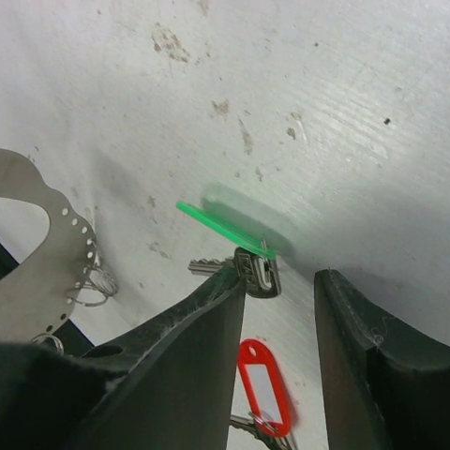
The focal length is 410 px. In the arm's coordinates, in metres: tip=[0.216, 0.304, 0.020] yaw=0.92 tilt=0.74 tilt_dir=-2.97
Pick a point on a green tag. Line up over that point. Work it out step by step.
Green tag: at (221, 226)
Where the gripper would land: (298, 259)
Offset right in the picture: about -0.035 m
Offset up in the picture: about 0.007 m
Picture right, in the arm's axes = (cos(yaw), sin(yaw)) = (cos(0.92), sin(0.92)) = (0.606, 0.796)
Picture up, in the arm's axes = (-sin(yaw), cos(yaw)) = (-0.796, 0.606)
Move = offset right * picture right + offset up * picture up = -0.035 * (0.606, 0.796) + 0.007 * (-0.796, 0.606) = (-0.027, -0.024) m
Goal = tip + move = (0.216, 0.304) + (-0.027, -0.024) = (0.189, 0.280) m
Distance to move = sqrt((-0.027)^2 + (-0.024)^2) = 0.036 m
Lined up before the move (within 0.02 m)? 0.036 >= 0.02, so no
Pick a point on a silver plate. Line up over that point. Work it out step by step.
Silver plate: at (32, 272)
Where the gripper would land: (298, 259)
Offset right in the picture: about -0.134 m
Offset up in the picture: about -0.029 m
Picture right, in the arm's axes = (cos(yaw), sin(yaw)) = (cos(0.92), sin(0.92)) = (0.606, 0.796)
Picture up, in the arm's axes = (-sin(yaw), cos(yaw)) = (-0.796, 0.606)
Move = offset right * picture right + offset up * picture up = -0.134 * (0.606, 0.796) + (-0.029) * (-0.796, 0.606) = (-0.058, -0.124) m
Goal = tip + move = (0.216, 0.304) + (-0.058, -0.124) = (0.158, 0.180) m
Distance to move = sqrt((-0.058)^2 + (-0.124)^2) = 0.137 m
Lined up before the move (within 0.02 m)? 0.137 >= 0.02, so no
